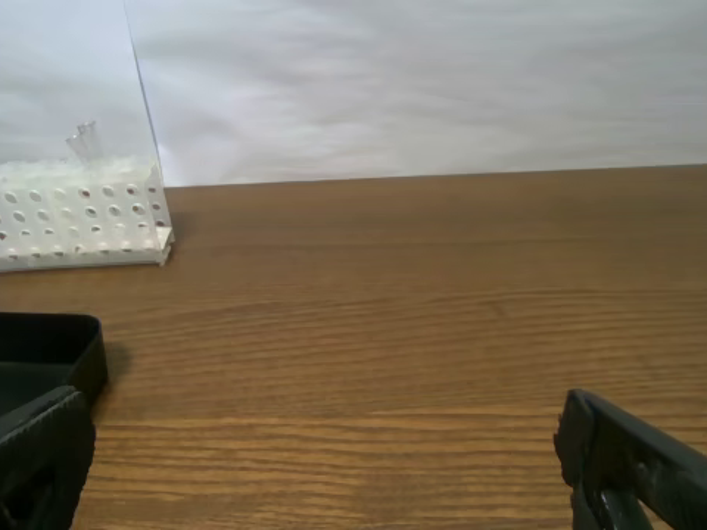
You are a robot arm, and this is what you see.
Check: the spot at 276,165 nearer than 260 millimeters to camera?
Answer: no
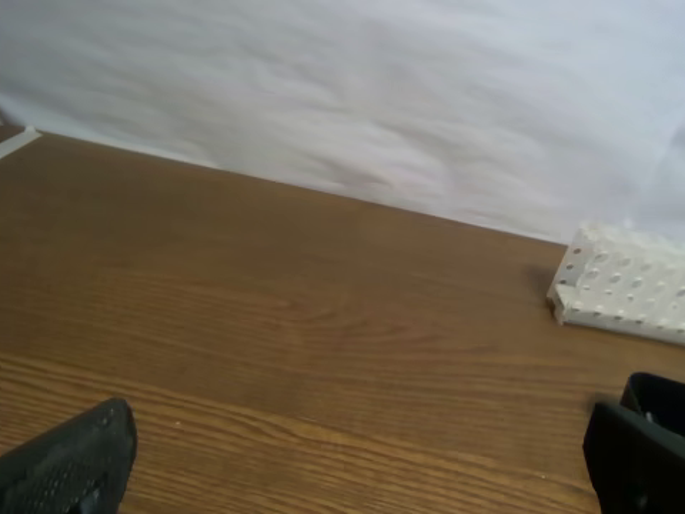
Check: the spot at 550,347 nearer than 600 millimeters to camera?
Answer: yes
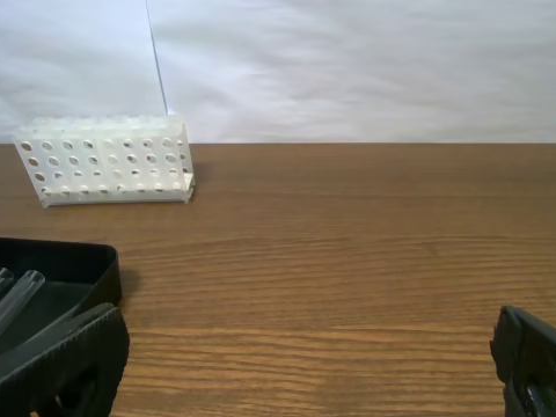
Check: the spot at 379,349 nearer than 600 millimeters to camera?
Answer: yes
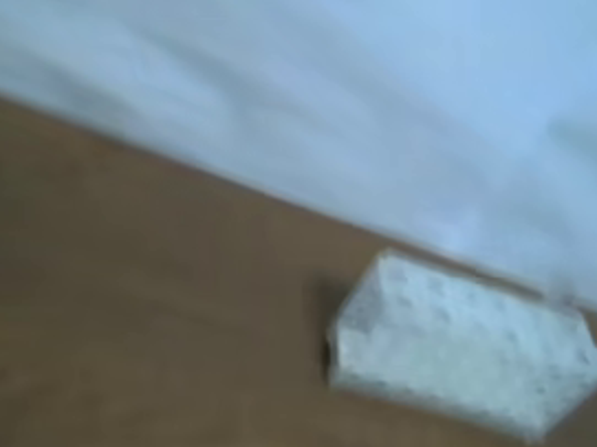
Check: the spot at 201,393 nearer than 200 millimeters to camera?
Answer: no
